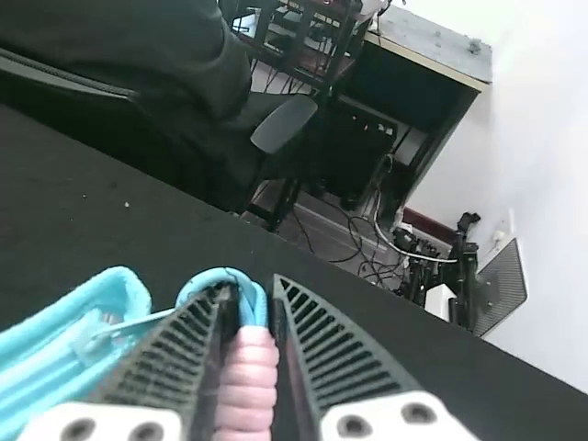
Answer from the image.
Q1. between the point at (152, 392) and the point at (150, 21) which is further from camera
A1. The point at (150, 21).

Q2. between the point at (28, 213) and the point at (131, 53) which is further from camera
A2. The point at (131, 53).

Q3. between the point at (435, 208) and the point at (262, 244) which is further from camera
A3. The point at (435, 208).

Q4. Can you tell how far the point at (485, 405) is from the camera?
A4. Around 347 millimetres.

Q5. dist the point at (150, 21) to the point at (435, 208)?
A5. Around 1258 millimetres.

